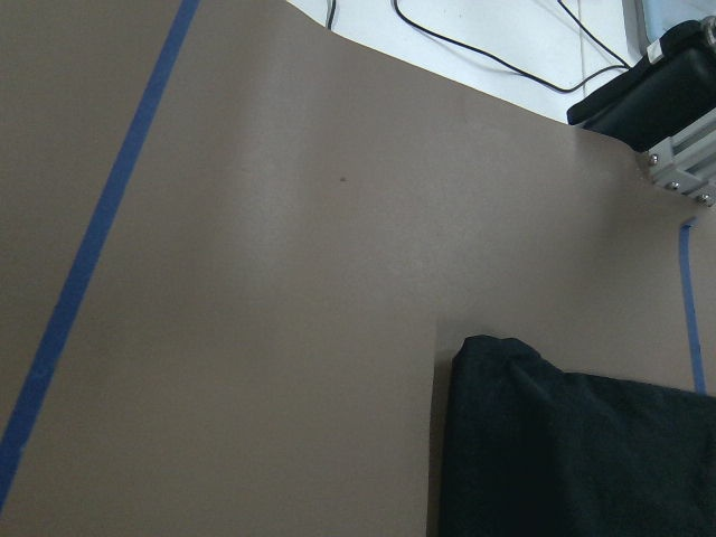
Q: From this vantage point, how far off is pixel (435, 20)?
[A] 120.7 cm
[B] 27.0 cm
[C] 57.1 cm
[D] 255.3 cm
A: [C]
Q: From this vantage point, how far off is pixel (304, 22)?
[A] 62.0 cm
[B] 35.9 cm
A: [B]
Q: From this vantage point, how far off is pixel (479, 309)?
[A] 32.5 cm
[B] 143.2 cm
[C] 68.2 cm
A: [A]
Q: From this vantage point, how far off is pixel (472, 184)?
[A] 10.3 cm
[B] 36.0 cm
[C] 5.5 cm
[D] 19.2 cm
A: [B]
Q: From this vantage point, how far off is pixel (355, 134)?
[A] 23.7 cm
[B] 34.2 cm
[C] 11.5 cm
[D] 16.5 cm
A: [B]
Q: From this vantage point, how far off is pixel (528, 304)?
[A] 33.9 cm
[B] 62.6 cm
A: [A]
